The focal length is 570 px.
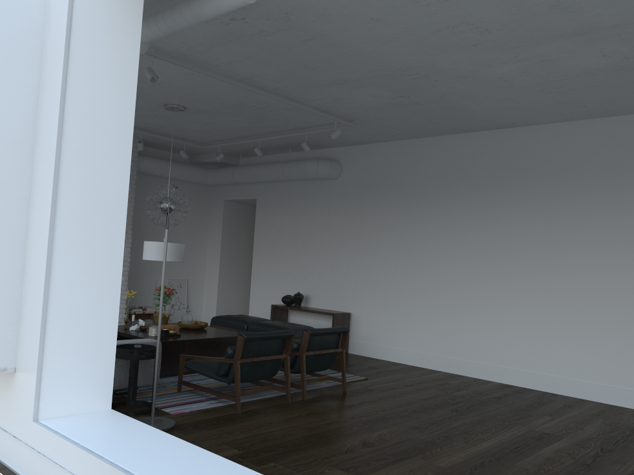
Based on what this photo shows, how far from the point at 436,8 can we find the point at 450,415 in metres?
3.57

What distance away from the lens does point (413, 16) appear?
4242mm

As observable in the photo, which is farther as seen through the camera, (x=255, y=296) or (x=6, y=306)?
(x=255, y=296)

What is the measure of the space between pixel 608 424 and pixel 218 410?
3.64 m

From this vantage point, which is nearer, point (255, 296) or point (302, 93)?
point (302, 93)

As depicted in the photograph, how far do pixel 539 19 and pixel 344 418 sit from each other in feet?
11.7

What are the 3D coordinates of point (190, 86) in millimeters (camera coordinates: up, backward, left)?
(1687, -6384, 1402)

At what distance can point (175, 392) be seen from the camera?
18.3 feet

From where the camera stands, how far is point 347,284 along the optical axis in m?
8.89

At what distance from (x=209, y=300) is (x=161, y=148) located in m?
3.02

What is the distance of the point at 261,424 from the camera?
4712mm

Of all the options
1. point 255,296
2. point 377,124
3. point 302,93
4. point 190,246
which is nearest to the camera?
point 302,93

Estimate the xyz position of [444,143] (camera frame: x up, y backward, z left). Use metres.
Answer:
(1.30, -7.92, -1.76)

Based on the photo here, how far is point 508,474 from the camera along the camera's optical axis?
12.8ft

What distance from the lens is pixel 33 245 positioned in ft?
11.5

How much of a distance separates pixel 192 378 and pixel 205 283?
5.15 metres

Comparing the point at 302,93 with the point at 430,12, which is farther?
the point at 302,93

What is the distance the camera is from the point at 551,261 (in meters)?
6.82

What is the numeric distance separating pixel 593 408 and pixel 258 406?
3556mm

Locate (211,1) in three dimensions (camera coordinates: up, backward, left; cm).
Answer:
(139, -337, 62)

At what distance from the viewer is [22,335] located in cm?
352

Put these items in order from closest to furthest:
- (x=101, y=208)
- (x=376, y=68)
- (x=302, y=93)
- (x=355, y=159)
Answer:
(x=101, y=208) → (x=376, y=68) → (x=302, y=93) → (x=355, y=159)

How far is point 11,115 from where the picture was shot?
11.5 ft
